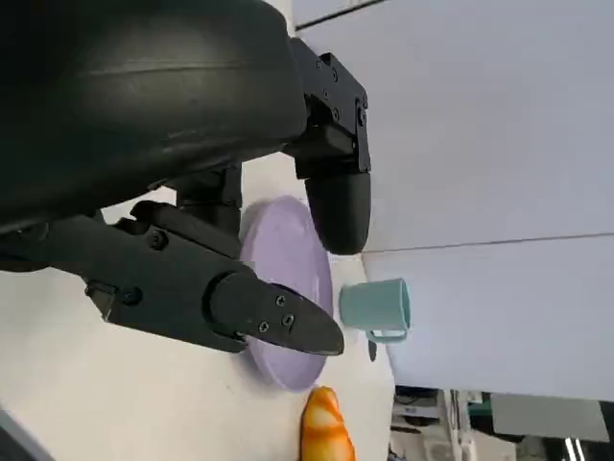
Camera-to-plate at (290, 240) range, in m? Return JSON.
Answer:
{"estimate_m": 0.455}
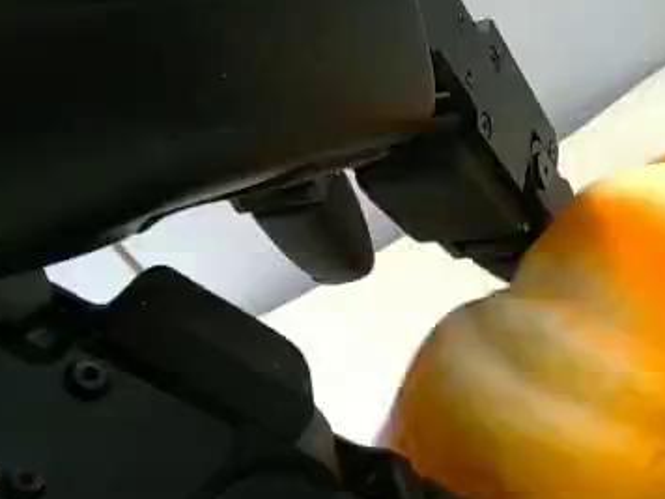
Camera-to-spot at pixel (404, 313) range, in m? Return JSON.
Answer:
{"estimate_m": 0.387}
